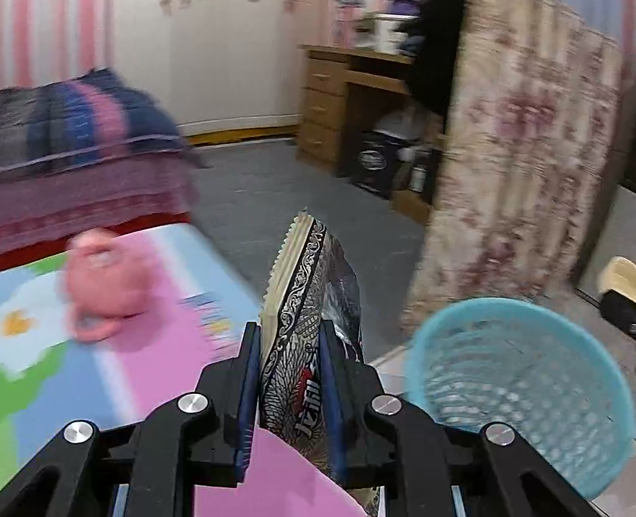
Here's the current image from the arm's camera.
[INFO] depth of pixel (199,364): 0.291 metres
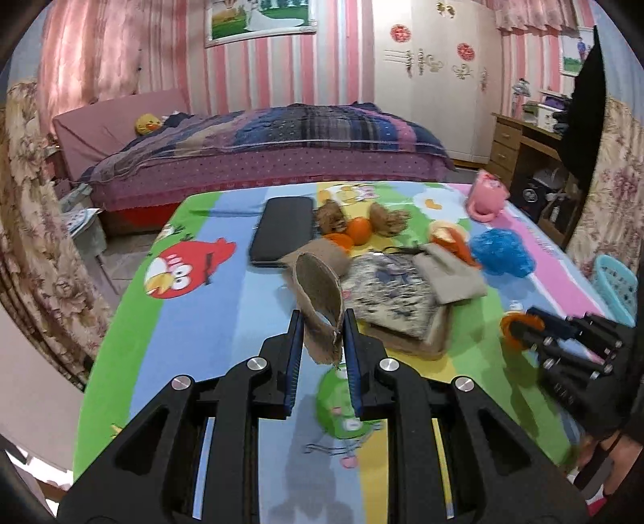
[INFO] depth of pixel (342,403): 0.163 metres
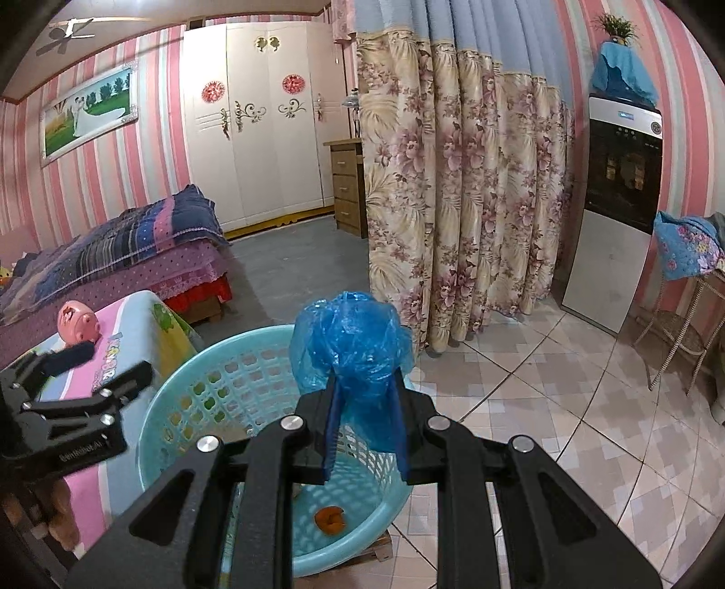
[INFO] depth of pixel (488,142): 0.602 metres
